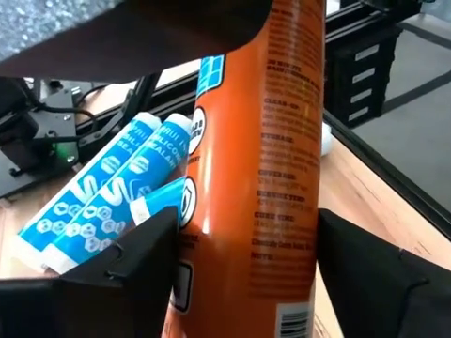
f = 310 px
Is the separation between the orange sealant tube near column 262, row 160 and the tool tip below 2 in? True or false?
True.

